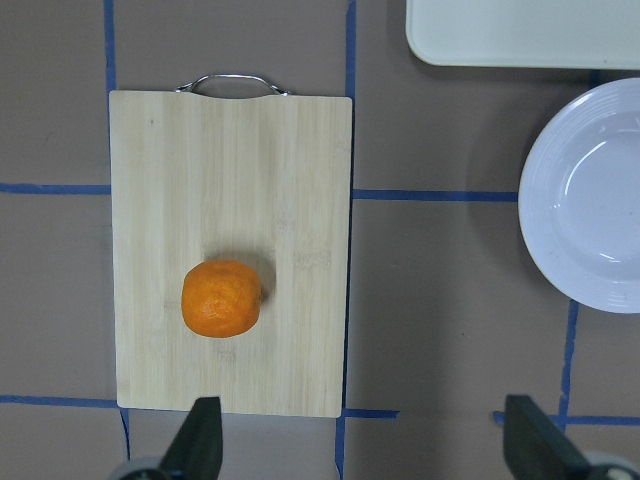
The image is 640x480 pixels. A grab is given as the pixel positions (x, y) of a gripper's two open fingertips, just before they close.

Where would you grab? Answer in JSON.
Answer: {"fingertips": [[177, 295], [270, 297]]}

